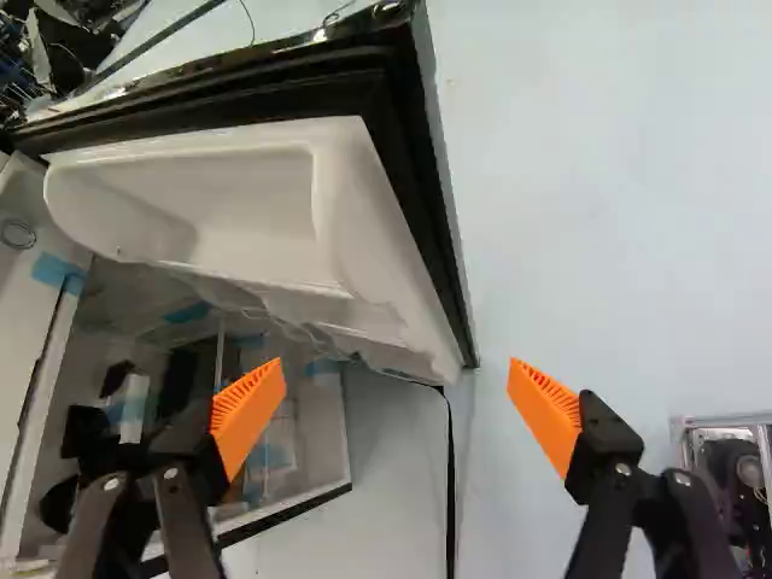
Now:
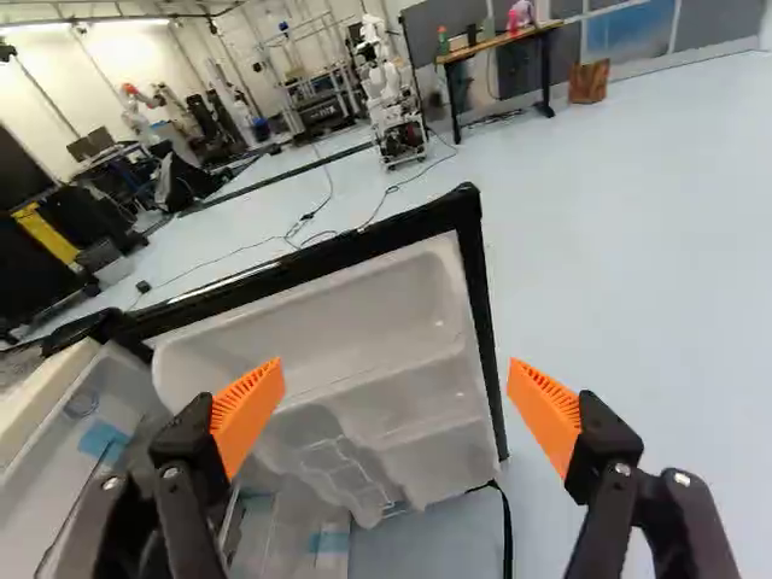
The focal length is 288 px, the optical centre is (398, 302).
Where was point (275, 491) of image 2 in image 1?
[263, 332]
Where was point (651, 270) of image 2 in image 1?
[620, 93]
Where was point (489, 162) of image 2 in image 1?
out of view
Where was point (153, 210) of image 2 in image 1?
[40, 95]
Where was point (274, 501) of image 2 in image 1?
[263, 340]
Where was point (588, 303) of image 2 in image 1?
[552, 135]
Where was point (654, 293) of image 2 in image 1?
[619, 117]
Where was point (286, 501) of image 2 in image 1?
[274, 337]
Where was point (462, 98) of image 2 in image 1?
out of view
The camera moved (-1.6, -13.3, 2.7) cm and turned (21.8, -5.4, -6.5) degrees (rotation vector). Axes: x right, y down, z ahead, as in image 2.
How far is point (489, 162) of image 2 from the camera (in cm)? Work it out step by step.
In image 1: out of view, so can't triangulate
Estimated depth ≈ 246.9 cm
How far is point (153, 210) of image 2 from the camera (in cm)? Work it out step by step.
In image 1: (40, 95)
Lens distortion: too large to triangulate
Estimated depth ≈ 492.4 cm
